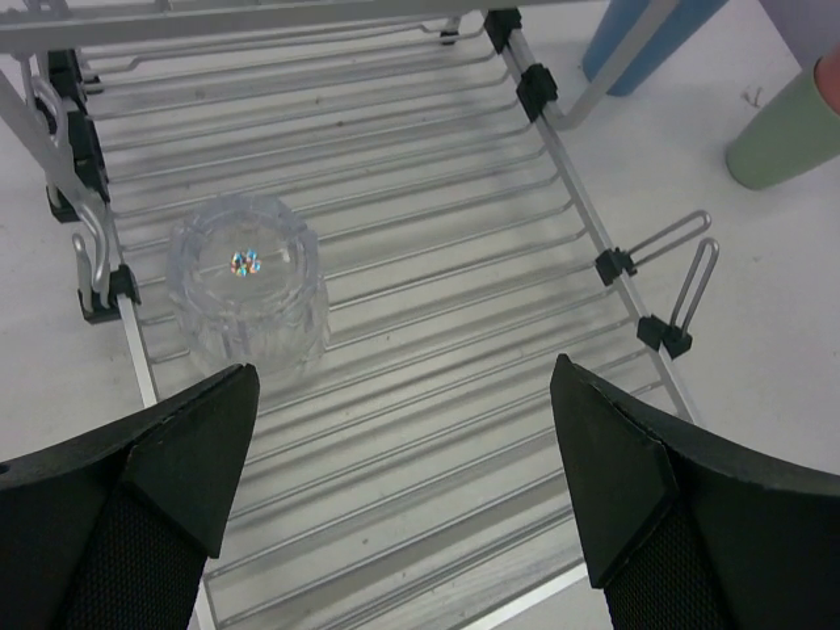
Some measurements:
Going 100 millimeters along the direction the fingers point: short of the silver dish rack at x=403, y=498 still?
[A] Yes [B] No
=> B
